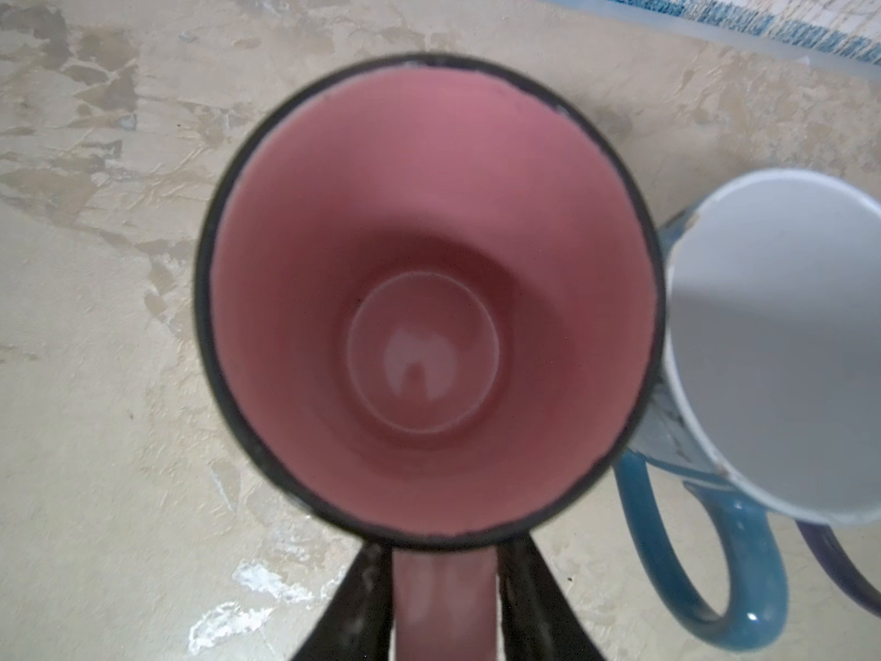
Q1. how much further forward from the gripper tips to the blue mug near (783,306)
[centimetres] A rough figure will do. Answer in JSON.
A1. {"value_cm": 5}

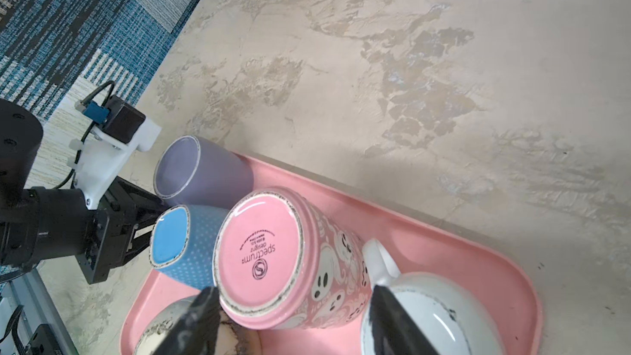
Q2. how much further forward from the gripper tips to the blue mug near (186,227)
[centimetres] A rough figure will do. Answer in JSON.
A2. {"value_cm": 13}

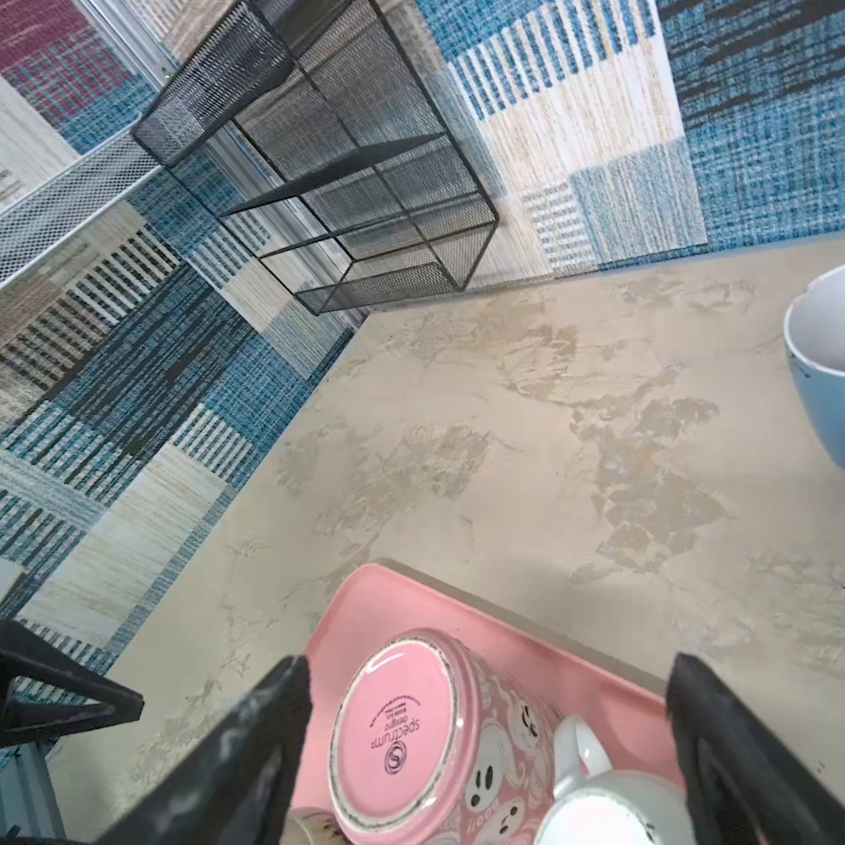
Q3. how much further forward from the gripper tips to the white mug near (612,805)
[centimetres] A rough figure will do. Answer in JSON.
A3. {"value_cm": 3}

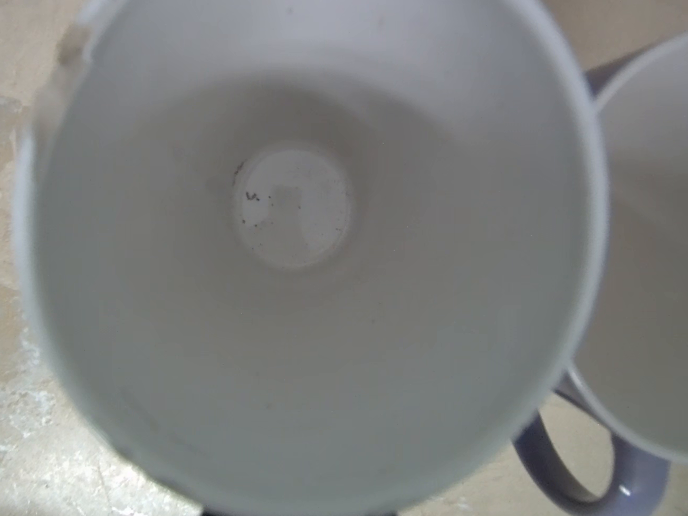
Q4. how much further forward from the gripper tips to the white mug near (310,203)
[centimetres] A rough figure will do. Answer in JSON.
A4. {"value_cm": 7}

